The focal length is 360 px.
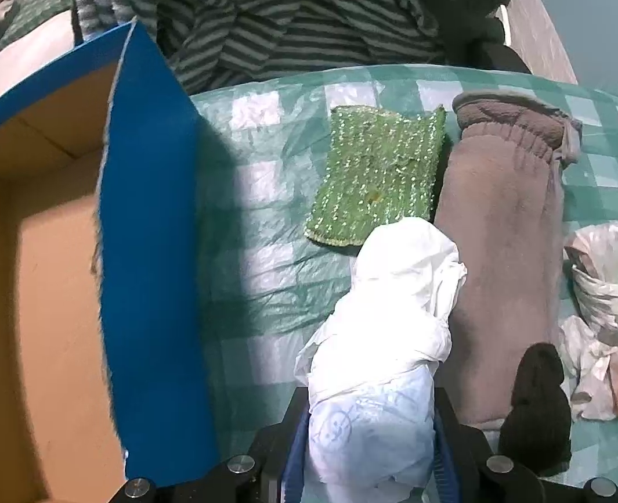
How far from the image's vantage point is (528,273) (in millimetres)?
176

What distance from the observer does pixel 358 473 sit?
0.078 meters

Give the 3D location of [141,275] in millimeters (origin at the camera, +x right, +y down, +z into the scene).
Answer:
(-77, 8, 151)

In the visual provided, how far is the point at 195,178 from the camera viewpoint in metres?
0.244

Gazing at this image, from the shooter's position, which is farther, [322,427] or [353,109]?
[353,109]

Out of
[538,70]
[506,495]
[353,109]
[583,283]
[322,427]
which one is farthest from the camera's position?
[538,70]

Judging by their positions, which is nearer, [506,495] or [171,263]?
[506,495]

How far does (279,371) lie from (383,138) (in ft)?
0.533

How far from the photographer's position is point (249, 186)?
23.8 centimetres

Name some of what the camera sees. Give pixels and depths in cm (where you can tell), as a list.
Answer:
- black sock (539, 408): 15.1 cm
- blue cardboard box (155, 261): 16.8 cm
- knotted clear plastic bag (602, 319)
- glittery green cloth (380, 175): 21.3 cm
- grey fleece garment (503, 261): 17.5 cm

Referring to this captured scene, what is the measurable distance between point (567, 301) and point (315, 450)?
0.214 meters

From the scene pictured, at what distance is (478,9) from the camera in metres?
0.308

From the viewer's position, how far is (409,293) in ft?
0.337

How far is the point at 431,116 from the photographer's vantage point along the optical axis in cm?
21.4

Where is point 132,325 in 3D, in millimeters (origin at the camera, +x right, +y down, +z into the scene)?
(-75, 28, 134)

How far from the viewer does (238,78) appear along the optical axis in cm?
43.4

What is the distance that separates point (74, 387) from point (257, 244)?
18.7 cm

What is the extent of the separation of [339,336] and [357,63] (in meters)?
0.429
